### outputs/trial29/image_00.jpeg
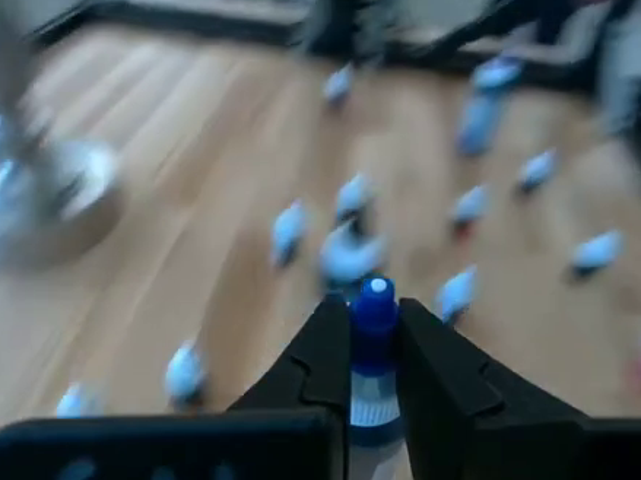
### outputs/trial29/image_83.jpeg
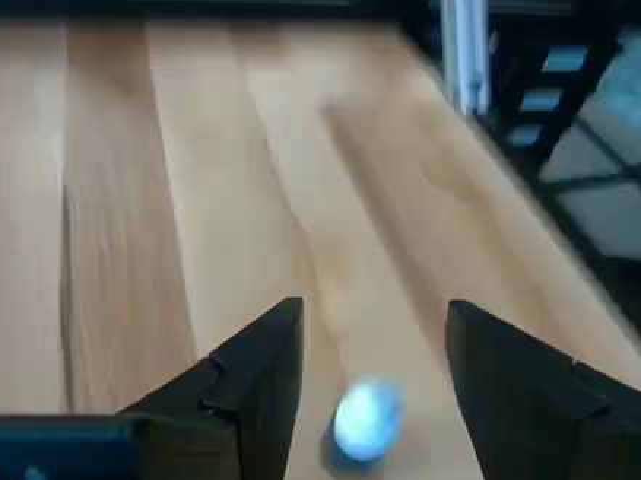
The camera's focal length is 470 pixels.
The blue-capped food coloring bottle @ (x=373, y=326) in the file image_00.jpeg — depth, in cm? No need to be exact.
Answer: 10
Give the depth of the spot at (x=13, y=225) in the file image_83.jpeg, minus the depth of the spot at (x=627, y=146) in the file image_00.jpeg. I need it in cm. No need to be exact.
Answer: -40
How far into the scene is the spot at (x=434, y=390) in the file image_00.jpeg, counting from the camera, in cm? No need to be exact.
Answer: 7
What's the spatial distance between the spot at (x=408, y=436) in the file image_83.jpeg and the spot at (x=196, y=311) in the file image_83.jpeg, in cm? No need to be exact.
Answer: 9
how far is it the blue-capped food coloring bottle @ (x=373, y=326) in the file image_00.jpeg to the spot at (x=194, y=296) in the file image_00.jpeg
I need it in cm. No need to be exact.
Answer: 27
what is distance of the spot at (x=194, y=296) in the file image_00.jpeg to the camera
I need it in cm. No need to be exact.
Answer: 34
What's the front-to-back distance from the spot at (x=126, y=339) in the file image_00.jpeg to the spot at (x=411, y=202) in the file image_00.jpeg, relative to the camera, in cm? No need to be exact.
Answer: 14
